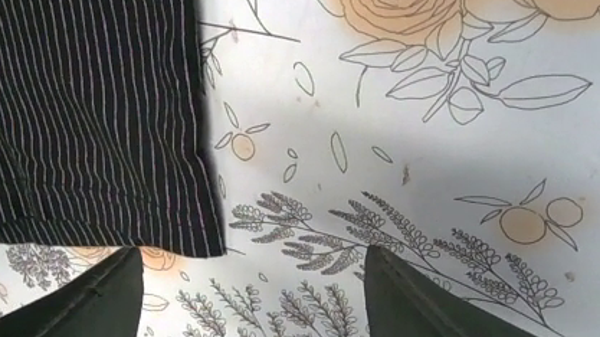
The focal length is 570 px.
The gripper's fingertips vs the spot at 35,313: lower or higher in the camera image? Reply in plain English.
In the camera image, the gripper's fingertips appear higher than the spot at 35,313.

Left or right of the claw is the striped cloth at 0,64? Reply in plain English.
Left.

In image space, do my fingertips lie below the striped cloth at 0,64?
Yes.

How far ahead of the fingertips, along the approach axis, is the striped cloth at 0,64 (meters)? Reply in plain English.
Roughly 0.107 meters ahead of the tips.

